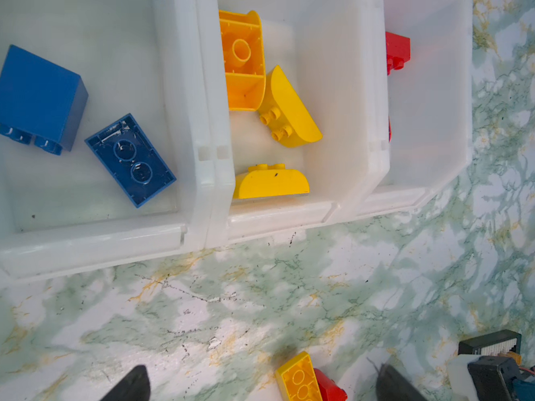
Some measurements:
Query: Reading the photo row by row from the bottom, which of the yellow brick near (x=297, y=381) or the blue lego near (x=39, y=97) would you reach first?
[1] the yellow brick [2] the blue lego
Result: 1
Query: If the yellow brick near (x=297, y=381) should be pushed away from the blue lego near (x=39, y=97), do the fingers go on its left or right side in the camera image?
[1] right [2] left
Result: 2
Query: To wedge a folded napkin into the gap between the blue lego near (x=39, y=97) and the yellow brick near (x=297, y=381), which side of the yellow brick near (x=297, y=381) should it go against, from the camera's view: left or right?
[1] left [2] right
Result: 1
